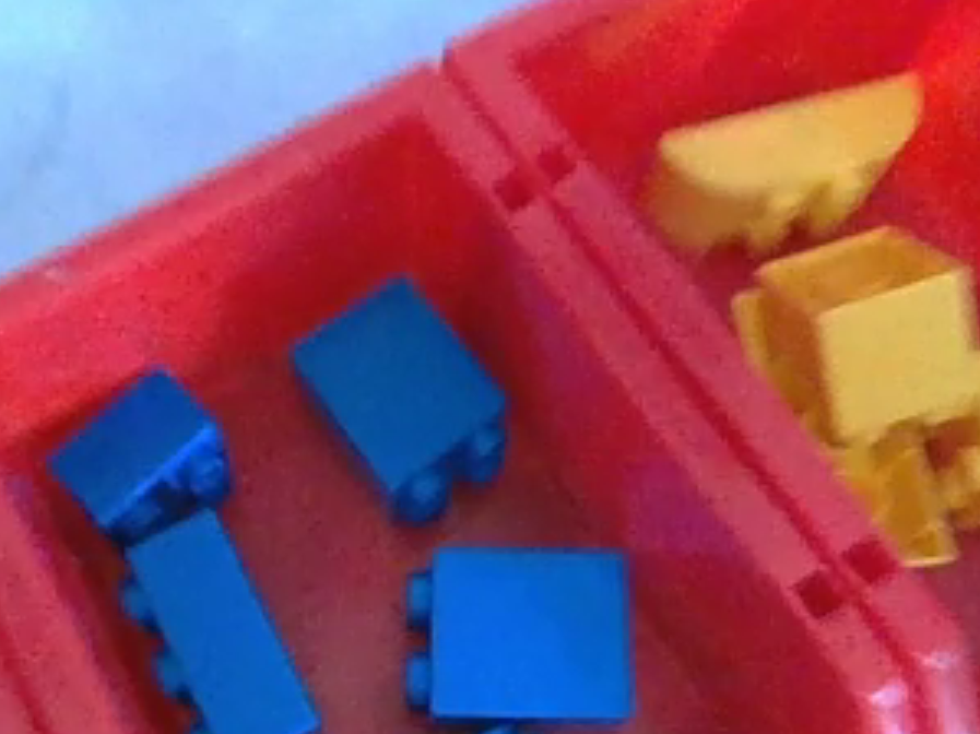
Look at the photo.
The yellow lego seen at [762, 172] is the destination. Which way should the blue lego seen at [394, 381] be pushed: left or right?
right

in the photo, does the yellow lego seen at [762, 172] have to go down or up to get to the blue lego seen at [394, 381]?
down

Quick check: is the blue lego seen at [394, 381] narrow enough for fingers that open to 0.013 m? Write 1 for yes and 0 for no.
0

